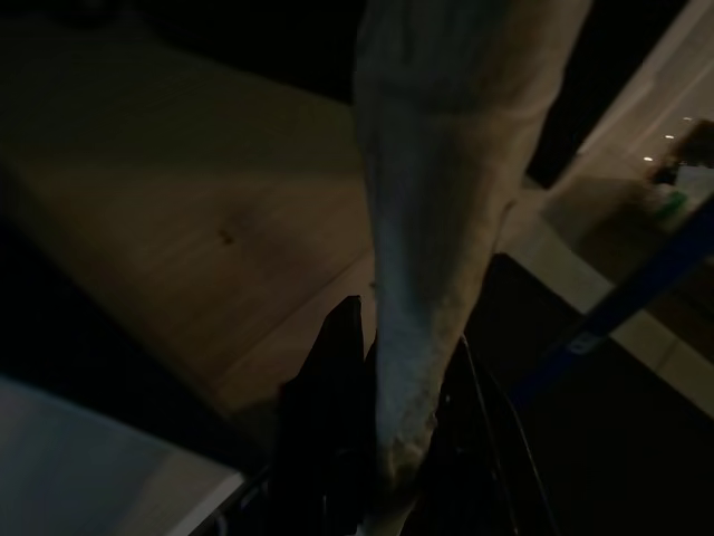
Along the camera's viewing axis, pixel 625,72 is 32.4 in out.
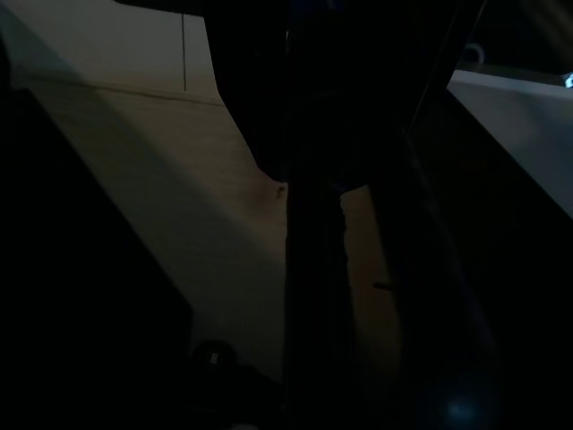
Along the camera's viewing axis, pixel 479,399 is 2.4 in out.
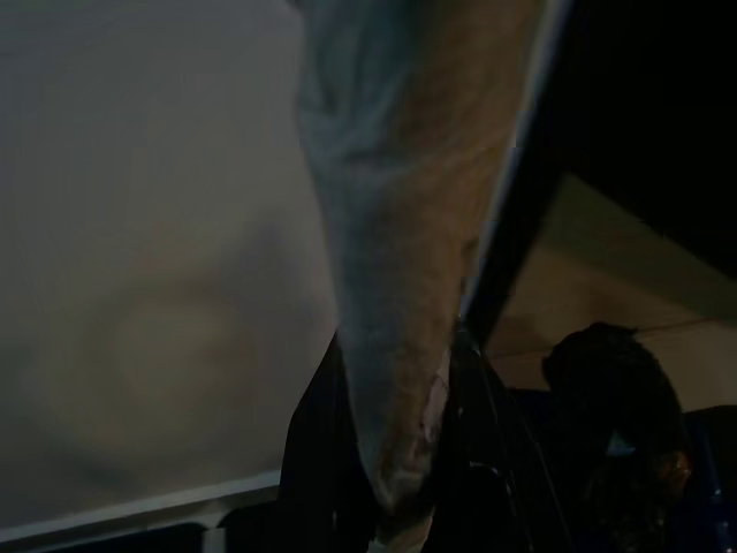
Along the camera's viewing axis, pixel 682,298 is 37.7 in out.
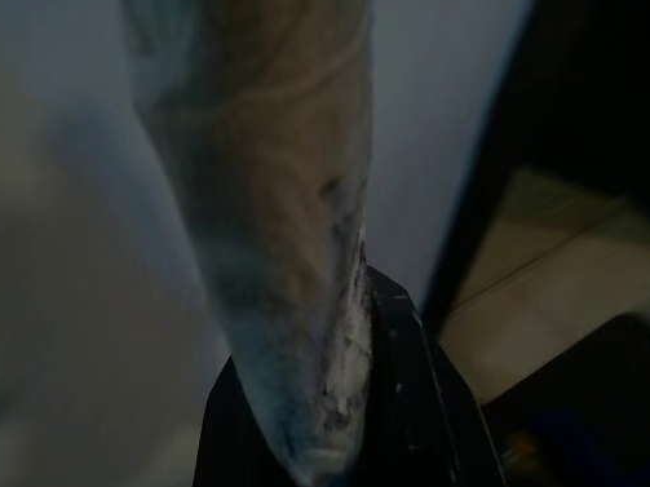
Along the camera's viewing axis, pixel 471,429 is 2.6 in out.
